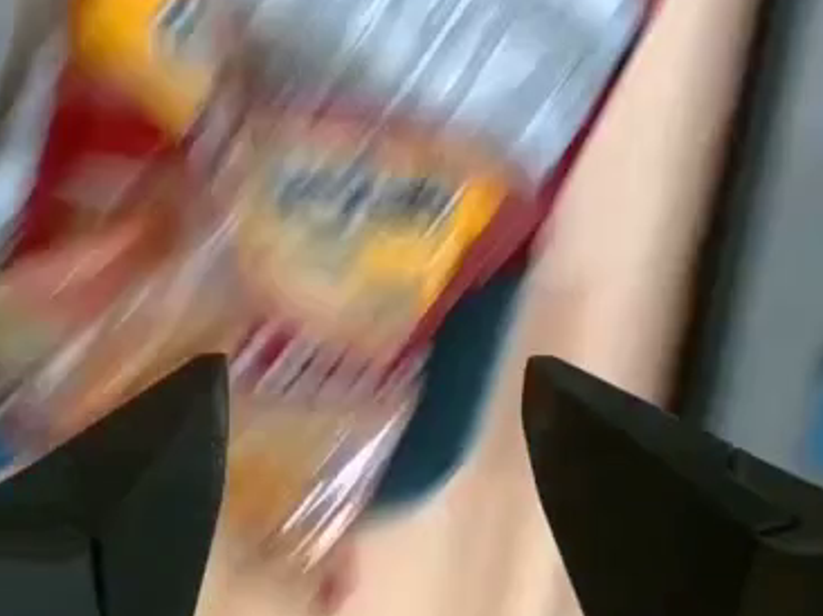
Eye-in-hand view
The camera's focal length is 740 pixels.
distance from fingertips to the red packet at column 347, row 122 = 5.9 centimeters.
